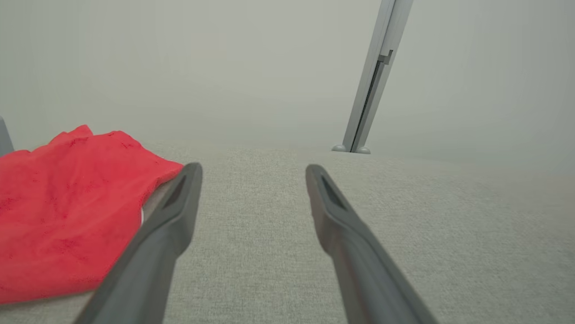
Estimate depth: the point at (206, 267). Write numbers in words. twenty-two centimetres
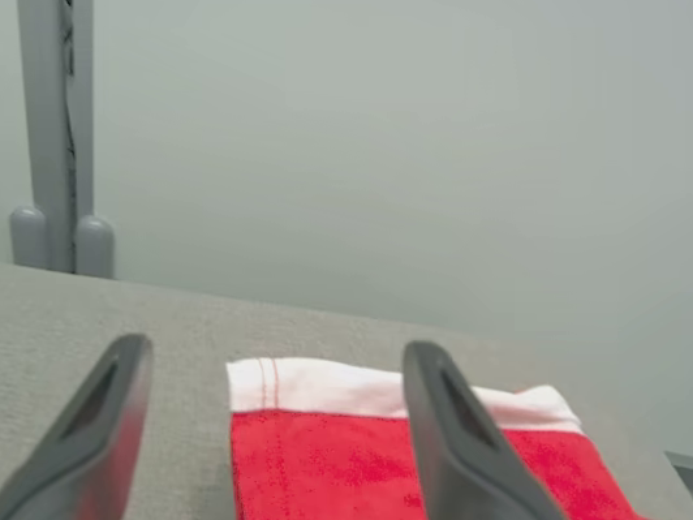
Estimate depth: the point at (452, 125). Write numbers in words. sixty-two centimetres
